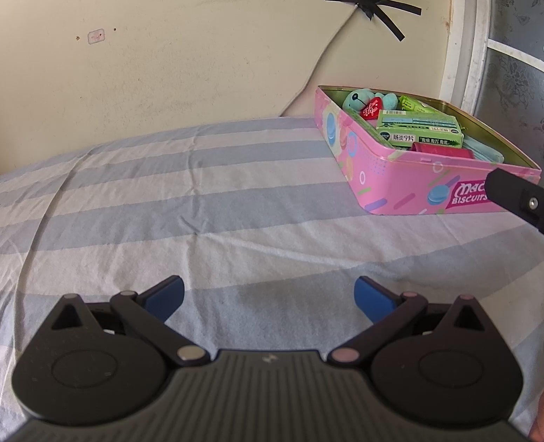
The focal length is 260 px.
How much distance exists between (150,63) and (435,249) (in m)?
0.496

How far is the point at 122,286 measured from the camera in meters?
0.181

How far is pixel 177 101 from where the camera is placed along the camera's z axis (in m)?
0.419

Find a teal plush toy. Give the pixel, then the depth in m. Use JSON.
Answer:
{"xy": [358, 98], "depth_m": 0.380}

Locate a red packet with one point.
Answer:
(442, 151)

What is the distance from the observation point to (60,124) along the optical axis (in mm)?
369

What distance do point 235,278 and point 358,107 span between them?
352mm

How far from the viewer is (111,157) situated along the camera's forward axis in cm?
36.1

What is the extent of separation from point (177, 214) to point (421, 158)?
0.782ft

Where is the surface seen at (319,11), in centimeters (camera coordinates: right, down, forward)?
(8.7, -37.6, 35.2)

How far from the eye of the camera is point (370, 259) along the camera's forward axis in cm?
20.4

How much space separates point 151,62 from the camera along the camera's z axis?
0.358 metres

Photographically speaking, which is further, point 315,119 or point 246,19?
point 315,119

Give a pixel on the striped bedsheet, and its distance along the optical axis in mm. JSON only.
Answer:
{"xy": [152, 215], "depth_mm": 247}

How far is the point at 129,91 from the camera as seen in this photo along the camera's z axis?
379 mm

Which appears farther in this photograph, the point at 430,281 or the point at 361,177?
the point at 361,177

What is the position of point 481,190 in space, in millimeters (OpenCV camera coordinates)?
(239, -33, 224)

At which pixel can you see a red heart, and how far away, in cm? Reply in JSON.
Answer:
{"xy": [372, 108], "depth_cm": 37.6}

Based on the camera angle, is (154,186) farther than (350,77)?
No

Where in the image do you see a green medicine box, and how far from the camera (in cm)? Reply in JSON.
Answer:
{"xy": [419, 130], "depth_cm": 28.8}

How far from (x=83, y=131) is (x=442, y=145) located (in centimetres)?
60.8

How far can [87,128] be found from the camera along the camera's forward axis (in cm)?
39.6
